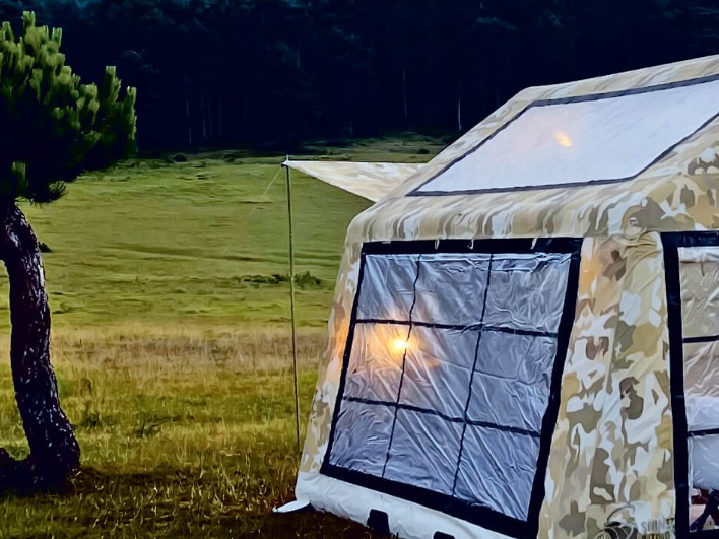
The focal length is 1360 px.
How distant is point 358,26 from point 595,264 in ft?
120

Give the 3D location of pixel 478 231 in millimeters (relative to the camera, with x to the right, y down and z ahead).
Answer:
(678, -213, 7692)

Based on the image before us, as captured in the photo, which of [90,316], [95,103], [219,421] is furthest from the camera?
[90,316]

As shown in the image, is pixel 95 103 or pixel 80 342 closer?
pixel 95 103

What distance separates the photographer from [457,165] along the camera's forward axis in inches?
370

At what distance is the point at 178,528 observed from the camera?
9.07 metres

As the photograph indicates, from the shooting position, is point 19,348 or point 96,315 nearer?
point 19,348

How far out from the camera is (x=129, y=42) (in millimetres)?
41363

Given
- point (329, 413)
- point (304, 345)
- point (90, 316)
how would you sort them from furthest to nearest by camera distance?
point (90, 316), point (304, 345), point (329, 413)

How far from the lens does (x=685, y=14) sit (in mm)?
38367

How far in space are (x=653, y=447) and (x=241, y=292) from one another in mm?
23246

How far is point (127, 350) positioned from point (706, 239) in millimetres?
14976

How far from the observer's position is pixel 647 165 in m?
7.11

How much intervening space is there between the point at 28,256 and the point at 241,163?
28.7 m

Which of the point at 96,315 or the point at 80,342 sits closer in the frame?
the point at 80,342

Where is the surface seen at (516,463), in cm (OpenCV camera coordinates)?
(81, 100, 705)

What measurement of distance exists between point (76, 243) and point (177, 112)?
28.0ft

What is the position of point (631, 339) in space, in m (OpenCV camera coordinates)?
(1.32, 0.34, 6.58)

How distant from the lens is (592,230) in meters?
6.78

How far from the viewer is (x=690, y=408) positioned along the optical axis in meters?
6.73

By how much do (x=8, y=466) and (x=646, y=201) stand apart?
633cm

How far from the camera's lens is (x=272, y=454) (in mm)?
11822

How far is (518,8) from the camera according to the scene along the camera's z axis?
134 ft
